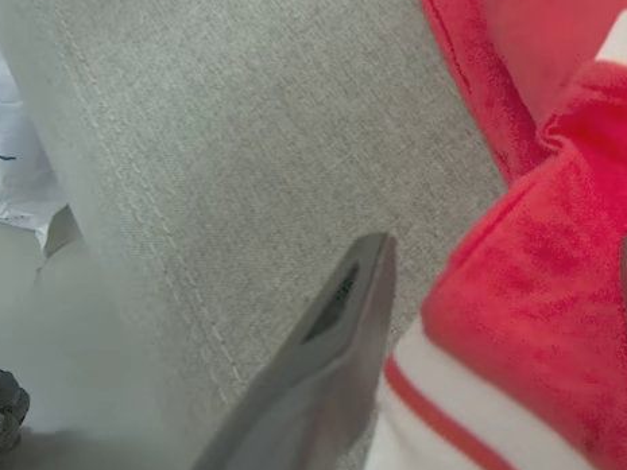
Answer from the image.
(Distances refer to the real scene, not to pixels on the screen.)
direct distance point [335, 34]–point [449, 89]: 4.5 cm
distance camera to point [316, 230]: 18.1 cm
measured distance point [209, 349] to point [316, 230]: 3.9 cm
